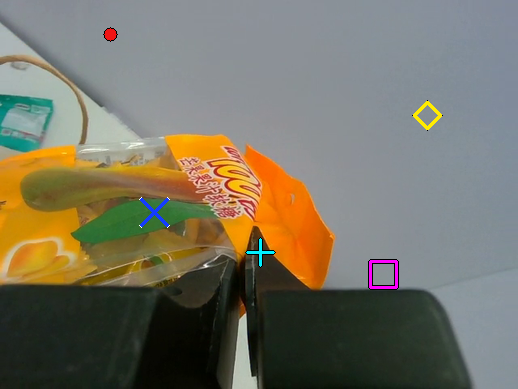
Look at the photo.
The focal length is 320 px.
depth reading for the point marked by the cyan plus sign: 0.108 metres
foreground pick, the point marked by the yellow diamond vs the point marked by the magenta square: the point marked by the yellow diamond
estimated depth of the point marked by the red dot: 0.553 metres
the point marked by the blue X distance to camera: 0.139 metres
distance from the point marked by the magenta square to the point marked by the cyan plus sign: 0.587 metres
